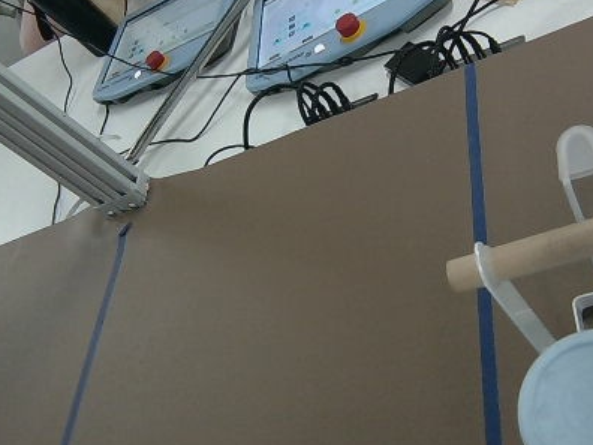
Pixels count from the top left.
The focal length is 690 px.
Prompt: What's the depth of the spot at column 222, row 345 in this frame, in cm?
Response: Depth: 58.5 cm.

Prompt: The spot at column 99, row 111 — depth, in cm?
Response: It's about 121.5 cm away.

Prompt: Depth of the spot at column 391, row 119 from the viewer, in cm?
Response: 60.4 cm.

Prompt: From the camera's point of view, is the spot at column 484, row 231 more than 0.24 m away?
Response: Yes

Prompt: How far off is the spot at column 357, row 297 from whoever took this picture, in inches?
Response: About 20.7 in.

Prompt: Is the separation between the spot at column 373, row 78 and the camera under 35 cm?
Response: No

